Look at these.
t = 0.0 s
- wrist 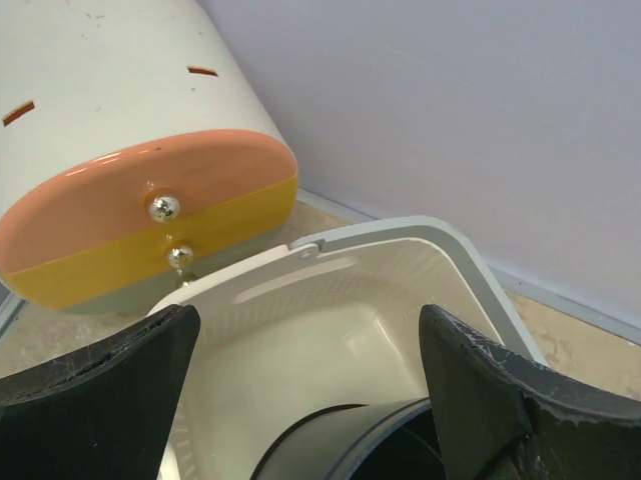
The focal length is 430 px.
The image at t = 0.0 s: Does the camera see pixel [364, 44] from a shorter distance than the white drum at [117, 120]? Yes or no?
no
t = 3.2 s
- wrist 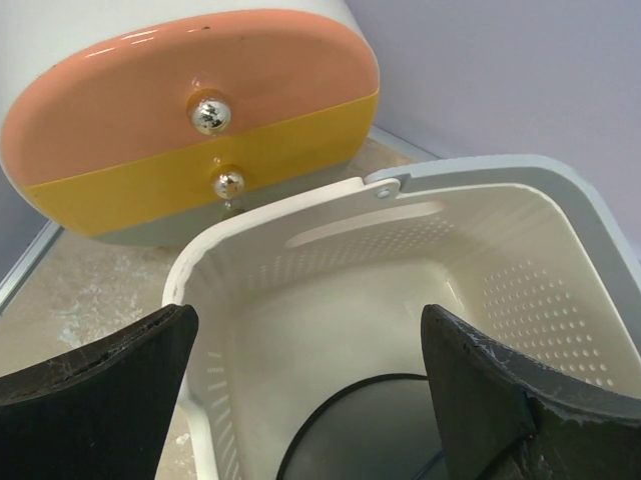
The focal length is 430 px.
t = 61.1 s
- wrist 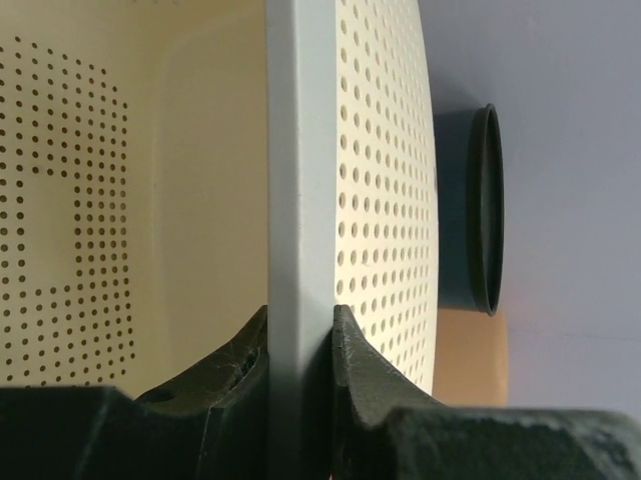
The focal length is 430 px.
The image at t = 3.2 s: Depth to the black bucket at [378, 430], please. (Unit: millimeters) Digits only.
369
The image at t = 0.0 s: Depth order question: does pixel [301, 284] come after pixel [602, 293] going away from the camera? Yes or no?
no
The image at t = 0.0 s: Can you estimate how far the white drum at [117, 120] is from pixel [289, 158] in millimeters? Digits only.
123
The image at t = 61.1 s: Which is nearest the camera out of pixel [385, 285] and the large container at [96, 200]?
pixel [385, 285]
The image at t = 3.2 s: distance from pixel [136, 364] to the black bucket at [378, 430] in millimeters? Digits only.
312
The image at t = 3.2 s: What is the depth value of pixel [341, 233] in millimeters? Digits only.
299
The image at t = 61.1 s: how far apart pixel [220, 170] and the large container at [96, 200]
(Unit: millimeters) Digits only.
81
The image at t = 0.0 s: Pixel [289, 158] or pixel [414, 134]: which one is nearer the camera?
pixel [289, 158]
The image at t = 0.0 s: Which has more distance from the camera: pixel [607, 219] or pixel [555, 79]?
pixel [607, 219]
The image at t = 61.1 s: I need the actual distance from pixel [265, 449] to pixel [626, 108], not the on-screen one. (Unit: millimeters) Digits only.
555
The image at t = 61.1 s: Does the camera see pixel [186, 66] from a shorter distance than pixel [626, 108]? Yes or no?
yes
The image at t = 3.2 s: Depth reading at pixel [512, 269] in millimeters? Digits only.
342
